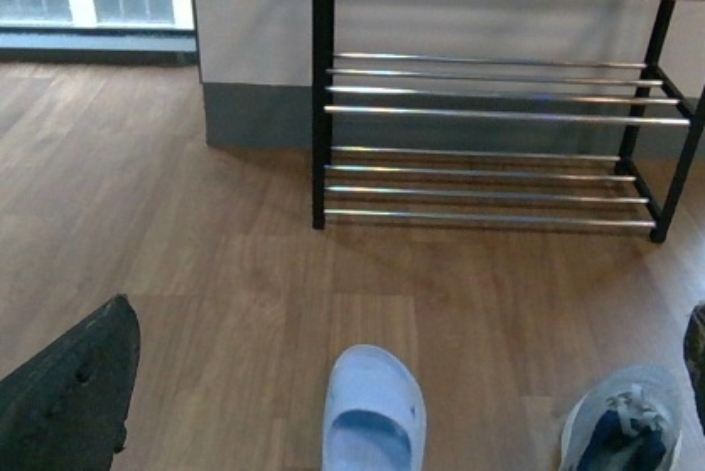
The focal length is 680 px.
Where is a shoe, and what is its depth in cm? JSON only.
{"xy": [373, 414], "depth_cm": 63.4}
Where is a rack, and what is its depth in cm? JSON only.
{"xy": [363, 181], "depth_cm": 107.6}
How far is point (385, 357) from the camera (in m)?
0.717
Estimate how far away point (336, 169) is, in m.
1.083
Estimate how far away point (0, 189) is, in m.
1.031
